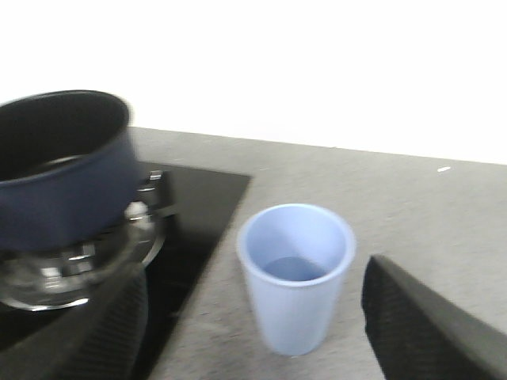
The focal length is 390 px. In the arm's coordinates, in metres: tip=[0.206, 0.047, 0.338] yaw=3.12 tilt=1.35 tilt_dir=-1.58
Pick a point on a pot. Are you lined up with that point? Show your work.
Pot: at (64, 190)
Where the gripper would land, going straight down: below the image
Gap right in the image ≈ -0.158 m
Gap up in the image ≈ 0.183 m
Image right, in the arm's axes = (cos(yaw), sin(yaw)) = (cos(3.12), sin(3.12)) = (-1.000, 0.022)
Image up, in the arm's axes = (-sin(yaw), cos(yaw)) = (-0.022, -1.000)
Move = gap right * image right + gap up * image up = -0.158 * (-1.000, 0.022) + 0.183 * (-0.022, -1.000) = (0.154, -0.186) m
Goal = tip + move = (0.206, 0.047) + (0.154, -0.186) = (0.360, -0.139) m
Distance to move = sqrt(0.154^2 + (-0.186)^2) = 0.241 m
Lined up (within 0.02 m)? 0.241 >= 0.02, so no
